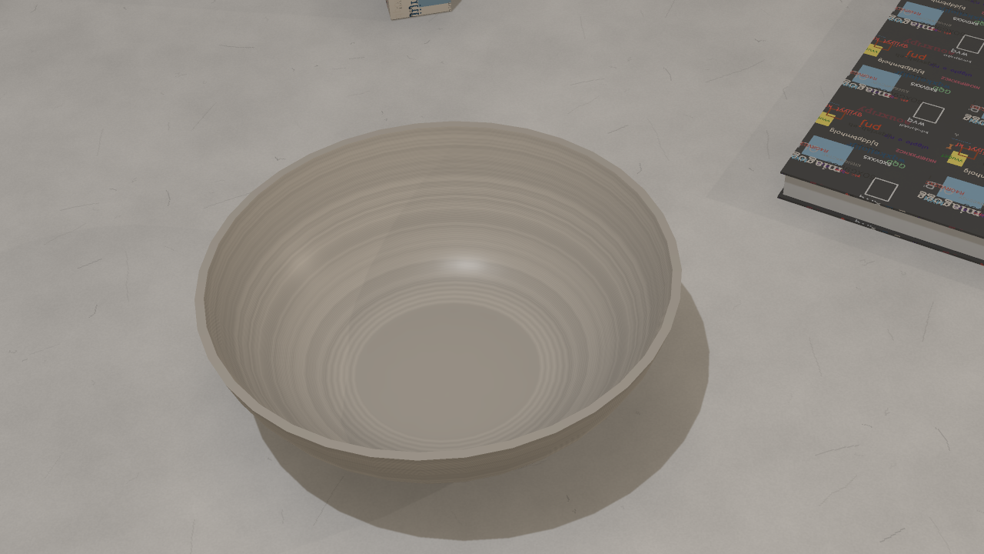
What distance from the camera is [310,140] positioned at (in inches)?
23.82

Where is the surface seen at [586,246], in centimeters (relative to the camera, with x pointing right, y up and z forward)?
(3.4, 1.1, 51.2)

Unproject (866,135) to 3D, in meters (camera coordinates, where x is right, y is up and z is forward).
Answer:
(0.150, 0.057, 0.568)

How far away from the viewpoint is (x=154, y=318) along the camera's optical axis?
0.531m

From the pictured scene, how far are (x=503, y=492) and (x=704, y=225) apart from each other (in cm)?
15.0

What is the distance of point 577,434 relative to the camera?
427 millimetres

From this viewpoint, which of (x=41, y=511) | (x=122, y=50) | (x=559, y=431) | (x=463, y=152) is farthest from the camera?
(x=122, y=50)

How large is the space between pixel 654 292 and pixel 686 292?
5.6 centimetres

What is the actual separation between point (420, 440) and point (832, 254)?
178 mm

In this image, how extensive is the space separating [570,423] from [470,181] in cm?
14.1

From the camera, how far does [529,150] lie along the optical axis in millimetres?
519

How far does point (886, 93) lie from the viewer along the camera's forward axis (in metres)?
0.587

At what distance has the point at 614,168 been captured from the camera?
501 millimetres

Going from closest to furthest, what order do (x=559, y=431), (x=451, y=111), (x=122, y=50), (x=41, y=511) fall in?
(x=559, y=431), (x=41, y=511), (x=451, y=111), (x=122, y=50)

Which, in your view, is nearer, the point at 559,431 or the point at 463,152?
the point at 559,431

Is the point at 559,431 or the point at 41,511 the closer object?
the point at 559,431

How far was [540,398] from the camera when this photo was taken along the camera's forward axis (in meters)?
0.487

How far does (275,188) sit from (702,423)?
171 mm

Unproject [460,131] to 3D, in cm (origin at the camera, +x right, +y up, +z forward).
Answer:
(-1.2, 5.4, 52.3)

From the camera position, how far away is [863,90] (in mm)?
590

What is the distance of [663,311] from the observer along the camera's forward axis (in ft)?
1.502

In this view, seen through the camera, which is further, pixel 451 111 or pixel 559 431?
pixel 451 111

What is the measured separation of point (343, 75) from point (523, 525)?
26.3cm
